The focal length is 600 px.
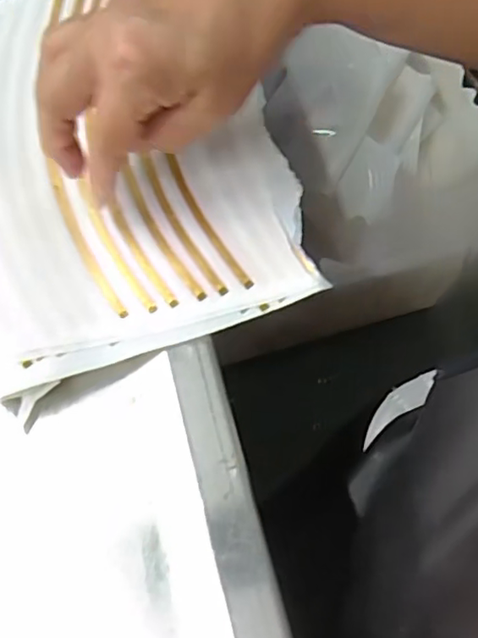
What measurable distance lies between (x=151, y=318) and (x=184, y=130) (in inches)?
3.56

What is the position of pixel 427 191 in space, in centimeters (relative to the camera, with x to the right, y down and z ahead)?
(26.6, -17.9, 86.4)

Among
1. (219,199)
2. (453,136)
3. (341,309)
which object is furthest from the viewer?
(341,309)

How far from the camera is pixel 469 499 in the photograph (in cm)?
20.4

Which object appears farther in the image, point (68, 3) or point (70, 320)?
point (68, 3)

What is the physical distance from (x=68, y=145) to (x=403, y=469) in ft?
0.730

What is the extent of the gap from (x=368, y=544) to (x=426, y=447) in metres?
0.089

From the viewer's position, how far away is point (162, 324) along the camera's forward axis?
0.300 metres

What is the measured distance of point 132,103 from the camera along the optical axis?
0.858ft

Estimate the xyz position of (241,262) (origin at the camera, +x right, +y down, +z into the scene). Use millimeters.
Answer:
(1, -29, 311)

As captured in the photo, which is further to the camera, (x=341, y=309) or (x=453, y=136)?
(x=341, y=309)

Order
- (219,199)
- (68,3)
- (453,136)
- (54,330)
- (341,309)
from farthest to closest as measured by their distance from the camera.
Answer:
(341,309) > (453,136) > (68,3) > (219,199) > (54,330)

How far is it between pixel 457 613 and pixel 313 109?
77.3 cm

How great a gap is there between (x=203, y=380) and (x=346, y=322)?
0.773 m

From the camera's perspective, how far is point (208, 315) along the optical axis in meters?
0.302

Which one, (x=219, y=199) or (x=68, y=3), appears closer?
(x=219, y=199)

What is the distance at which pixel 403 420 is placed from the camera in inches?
14.55

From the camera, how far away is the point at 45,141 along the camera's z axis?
0.297 metres

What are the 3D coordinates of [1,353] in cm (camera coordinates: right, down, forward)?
(-11.5, 1.7, 28.8)

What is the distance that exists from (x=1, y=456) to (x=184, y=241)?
14.5cm

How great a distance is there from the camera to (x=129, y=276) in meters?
0.314

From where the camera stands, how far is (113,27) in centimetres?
25.4

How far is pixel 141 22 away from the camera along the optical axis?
0.248 meters
